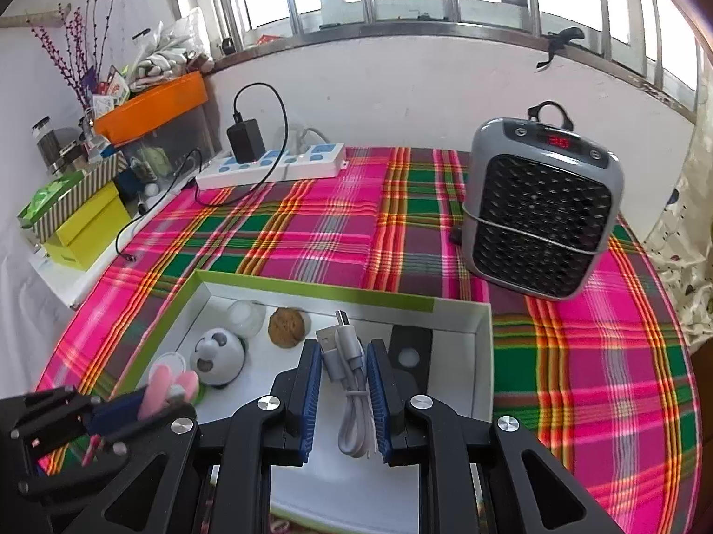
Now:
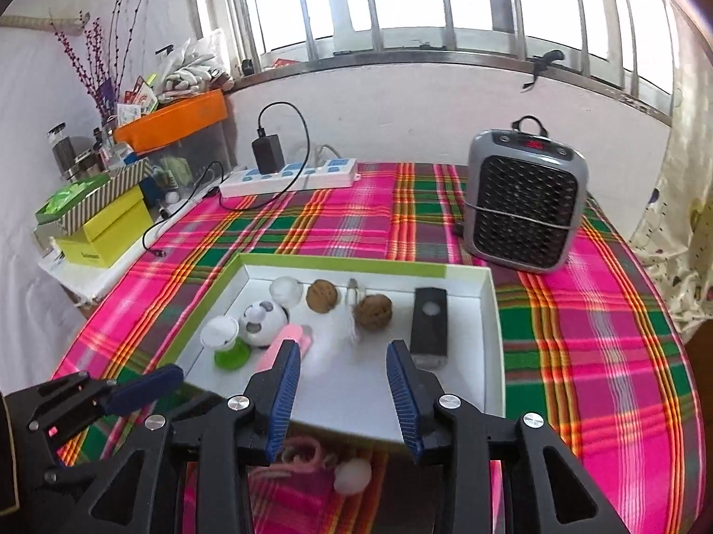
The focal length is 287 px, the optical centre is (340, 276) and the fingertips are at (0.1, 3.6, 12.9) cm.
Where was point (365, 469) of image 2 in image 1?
out of view
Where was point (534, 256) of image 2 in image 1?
[547, 283]
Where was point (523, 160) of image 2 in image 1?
[544, 163]
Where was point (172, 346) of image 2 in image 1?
[132, 372]
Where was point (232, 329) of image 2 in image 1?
[179, 368]
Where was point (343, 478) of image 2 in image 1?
out of view
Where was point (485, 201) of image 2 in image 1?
[490, 212]
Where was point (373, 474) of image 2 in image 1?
out of view
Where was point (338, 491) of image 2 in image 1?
out of view
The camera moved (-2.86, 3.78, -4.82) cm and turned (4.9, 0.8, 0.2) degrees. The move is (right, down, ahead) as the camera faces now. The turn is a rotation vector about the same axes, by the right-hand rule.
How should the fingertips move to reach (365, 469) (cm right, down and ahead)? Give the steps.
Match in image 1: out of view, so can't triangulate
Estimated depth ≈ 13.3 cm
Right of the camera ≈ 1.4 cm
Down from the camera ≈ 10.7 cm
From the fingertips = (right, down, depth) − fingertips = (1.4, 10.7, 13.3) − (0.1, 3.6, 12.9) = (1.3, 7.1, 0.4) cm
Would the fingertips close on that exact spot? no
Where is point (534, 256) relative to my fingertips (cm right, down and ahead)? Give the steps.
Match in image 1: (547, 283)
Lens distortion: too large to triangulate
Estimated depth ≈ 22.3 cm
Right of the camera ≈ 18.1 cm
Down from the camera ≈ -1.8 cm
From the fingertips = (right, down, depth) − fingertips = (18.1, -1.8, 22.3) − (0.1, 3.6, 12.9) = (18.0, -5.4, 9.4) cm
Would the fingertips close on that exact spot? no
